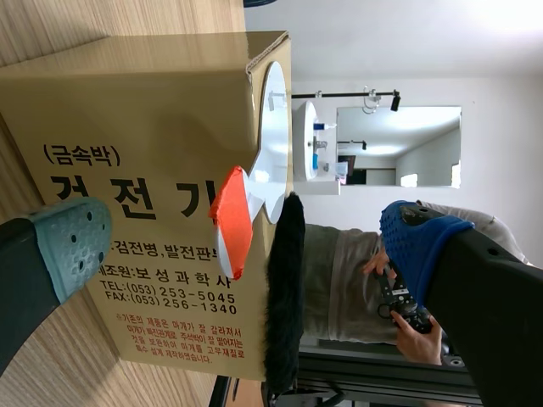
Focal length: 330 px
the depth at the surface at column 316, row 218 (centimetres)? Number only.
242

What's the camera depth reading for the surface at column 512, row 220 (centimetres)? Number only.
219

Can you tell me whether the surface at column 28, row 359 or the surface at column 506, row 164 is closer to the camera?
surface at column 28, row 359

